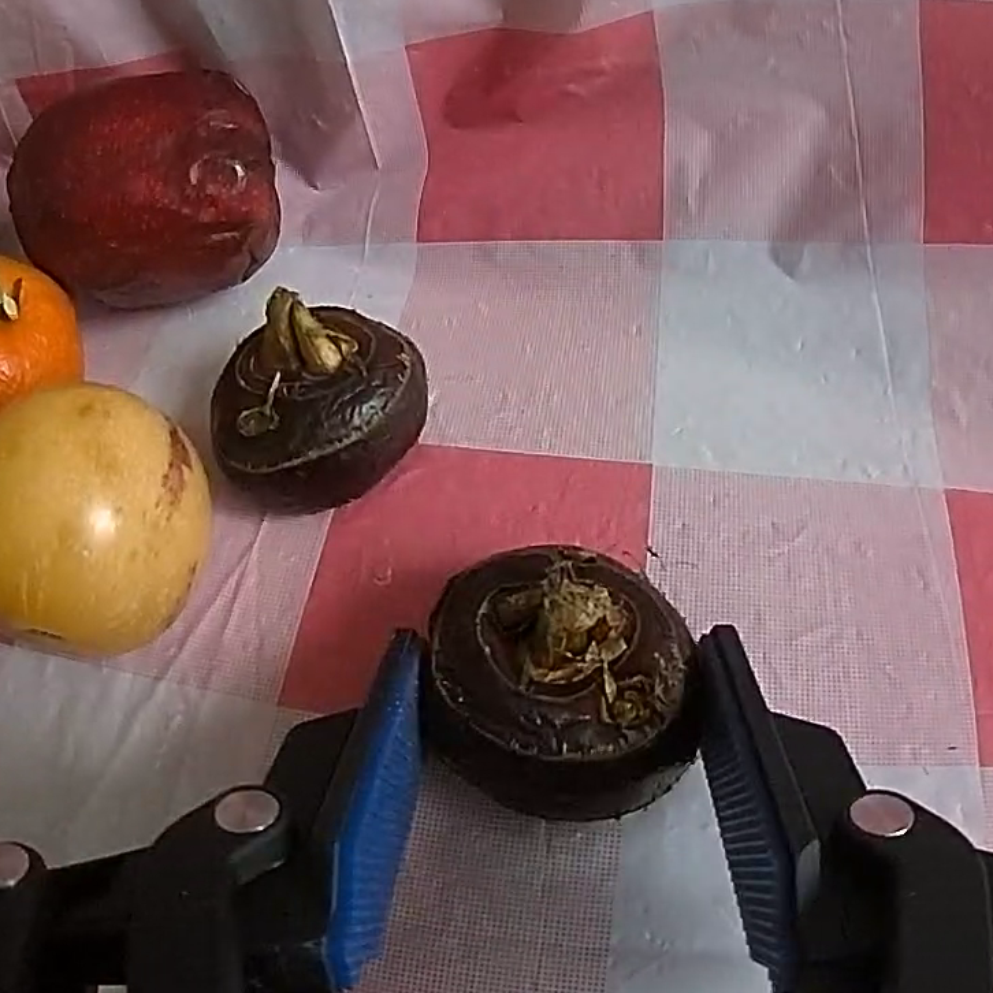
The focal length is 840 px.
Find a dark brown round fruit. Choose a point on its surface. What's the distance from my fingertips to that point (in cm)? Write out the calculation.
Where the fingertips would meet: pixel (569, 679), depth: about 12.9 cm
Dark brown round fruit: pixel (560, 661), depth: about 10.3 cm
Ahead = object depth - fingertip depth = 10.3 - 12.9 = -2.6 cm
Right of the fingertips: about -0.1 cm
Down from the fingertips: about -1.0 cm
Straight-line distance = sqrt(ahead^2 + right^2 + down^2) = sqrt((-2.6)^2 + (-0.1)^2 + (-1.0)^2) = 2.8 cm
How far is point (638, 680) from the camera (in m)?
0.103
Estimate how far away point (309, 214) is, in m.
0.195
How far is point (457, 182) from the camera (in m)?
0.187
